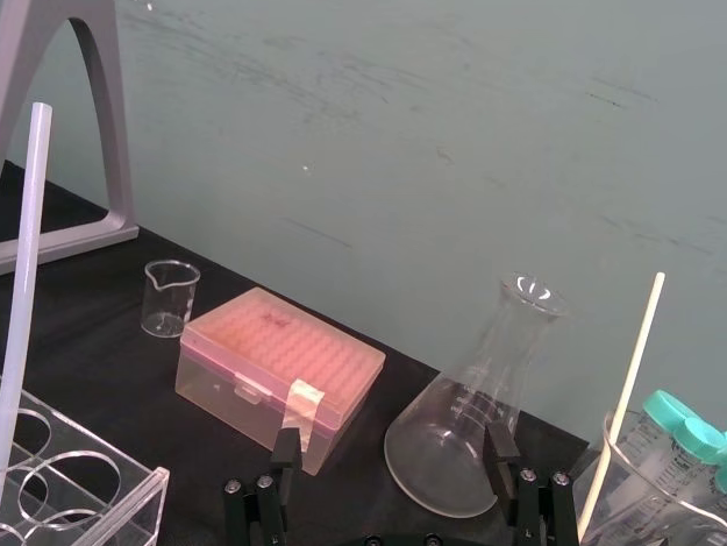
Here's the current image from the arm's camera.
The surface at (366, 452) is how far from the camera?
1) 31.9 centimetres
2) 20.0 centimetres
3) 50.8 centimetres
1)
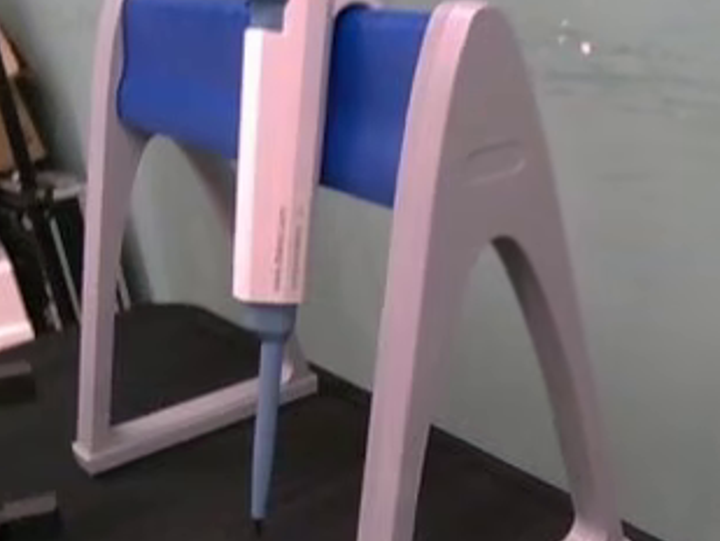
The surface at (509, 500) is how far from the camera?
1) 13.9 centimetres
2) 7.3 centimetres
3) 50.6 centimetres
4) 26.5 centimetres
3)
